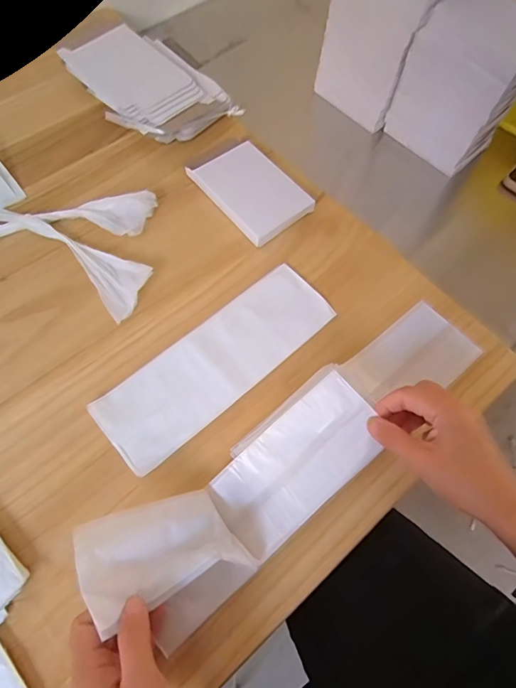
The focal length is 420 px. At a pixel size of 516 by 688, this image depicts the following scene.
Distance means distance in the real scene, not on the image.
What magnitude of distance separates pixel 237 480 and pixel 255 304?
0.600 ft

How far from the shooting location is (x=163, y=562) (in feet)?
1.01

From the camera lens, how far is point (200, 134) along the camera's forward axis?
0.55 meters

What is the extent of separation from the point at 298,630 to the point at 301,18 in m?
0.97

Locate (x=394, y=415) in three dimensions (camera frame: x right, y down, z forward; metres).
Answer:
(0.113, 0.059, 0.348)

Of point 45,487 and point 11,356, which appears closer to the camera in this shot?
point 45,487

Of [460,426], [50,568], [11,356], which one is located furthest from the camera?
[11,356]

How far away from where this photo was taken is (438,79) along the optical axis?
515mm

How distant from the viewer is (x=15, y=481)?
37.0 cm

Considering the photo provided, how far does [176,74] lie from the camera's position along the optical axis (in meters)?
0.55

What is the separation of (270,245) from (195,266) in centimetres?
8.8

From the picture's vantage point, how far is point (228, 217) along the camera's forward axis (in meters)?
0.49

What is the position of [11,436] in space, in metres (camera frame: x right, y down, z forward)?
(-0.230, 0.086, 0.389)

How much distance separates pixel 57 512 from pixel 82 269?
247mm

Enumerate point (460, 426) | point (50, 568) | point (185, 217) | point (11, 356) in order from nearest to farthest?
point (460, 426), point (50, 568), point (11, 356), point (185, 217)

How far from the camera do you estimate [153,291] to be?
45.0cm

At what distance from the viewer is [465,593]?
1.189 ft

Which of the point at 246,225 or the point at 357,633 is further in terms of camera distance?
the point at 246,225

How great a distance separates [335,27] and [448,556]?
66.3 cm

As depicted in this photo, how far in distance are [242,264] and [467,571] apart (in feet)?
1.22

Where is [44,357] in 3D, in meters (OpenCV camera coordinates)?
(-0.217, 0.013, 0.425)

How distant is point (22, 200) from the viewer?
1.626ft

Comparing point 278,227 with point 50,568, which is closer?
point 50,568
